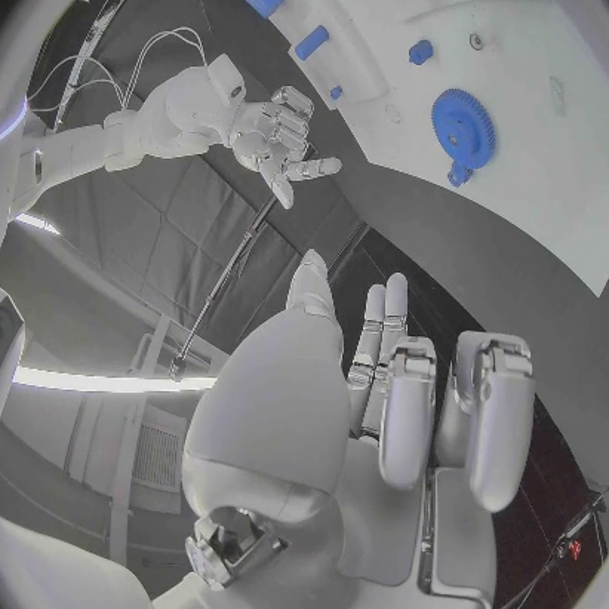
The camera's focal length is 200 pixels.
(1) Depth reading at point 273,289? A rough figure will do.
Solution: Depth: 138 cm.
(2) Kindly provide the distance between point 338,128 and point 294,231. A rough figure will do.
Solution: Somewhere around 88 cm.
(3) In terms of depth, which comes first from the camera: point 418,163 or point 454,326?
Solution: Point 418,163 is closer to the camera.
